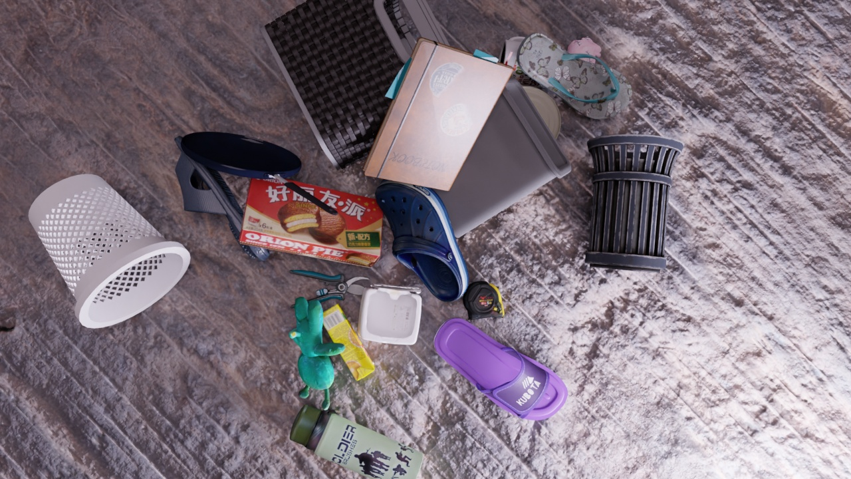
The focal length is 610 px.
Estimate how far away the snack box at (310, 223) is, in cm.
105.6
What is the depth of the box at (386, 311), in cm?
105.8
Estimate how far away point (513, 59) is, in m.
1.11
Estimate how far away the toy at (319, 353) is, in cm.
106.0
